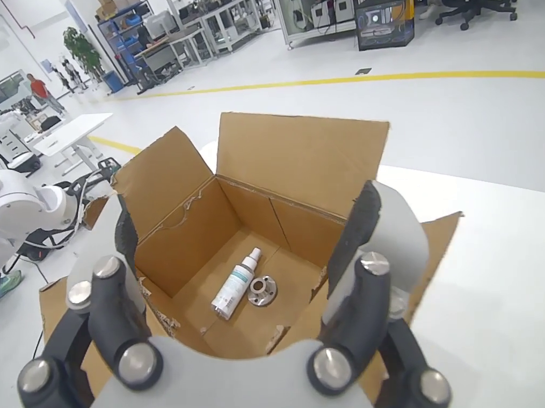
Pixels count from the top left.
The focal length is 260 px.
Query: Using the cardboard box at <287, 181> as the anchor, which vertical direction in the image is the round metal flange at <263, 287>? Answer up or down.
Result: down
Query: For moving the cardboard box at <287, 181> to the spray bottle, state the direction in the image: up or down.
Result: down
Query: So the gripper opens to 0.021 m. Is the round metal flange narrow enough for it? Reply YES or NO.
Result: NO
